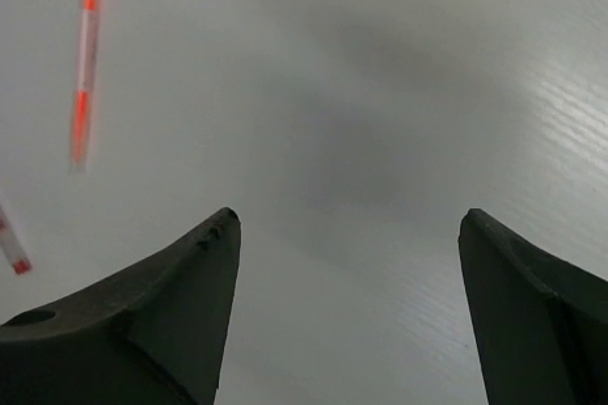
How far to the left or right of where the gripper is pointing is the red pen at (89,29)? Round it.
left by 15 cm
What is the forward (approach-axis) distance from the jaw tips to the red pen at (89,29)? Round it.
17 cm
